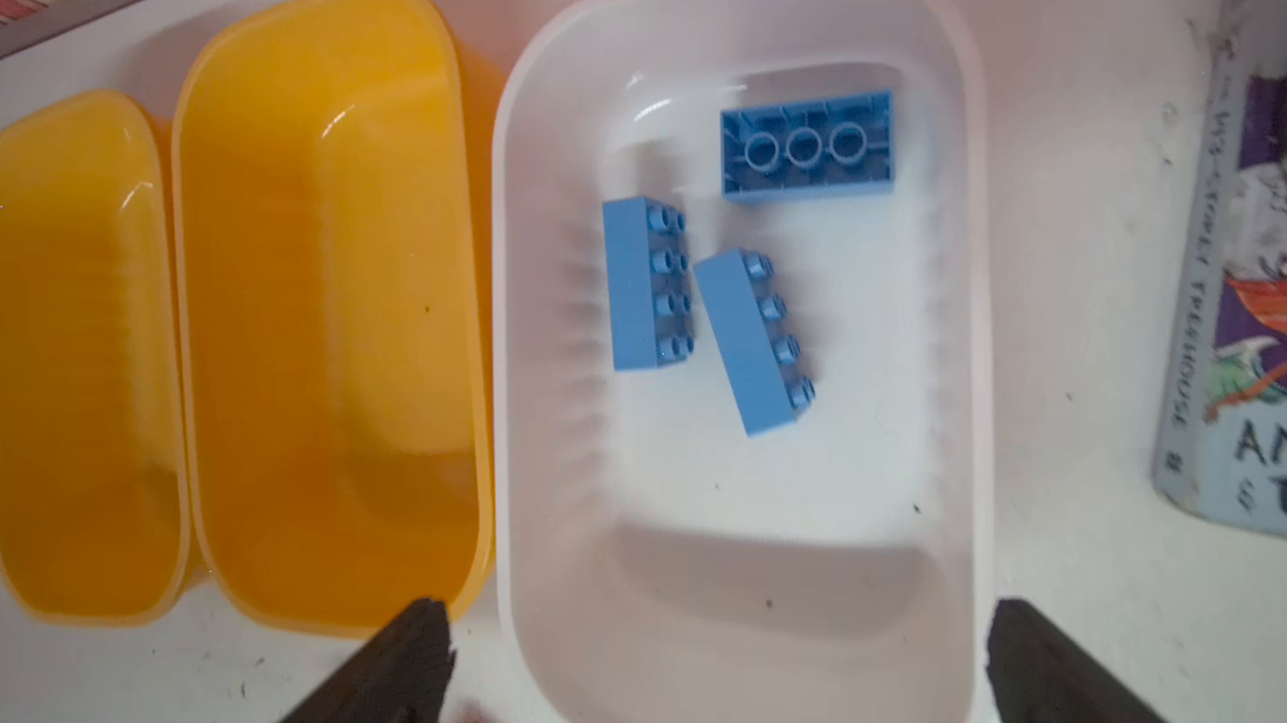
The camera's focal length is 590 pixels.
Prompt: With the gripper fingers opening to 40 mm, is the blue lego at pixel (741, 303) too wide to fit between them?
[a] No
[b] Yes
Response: [a] No

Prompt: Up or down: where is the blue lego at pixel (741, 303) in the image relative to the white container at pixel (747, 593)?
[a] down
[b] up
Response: [b] up

